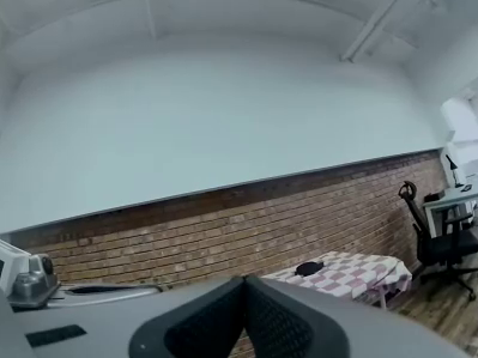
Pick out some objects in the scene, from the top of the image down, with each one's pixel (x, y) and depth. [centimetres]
- black round object: [306, 268], 103.8 cm
- checkered tablecloth: [367, 279], 72.4 cm

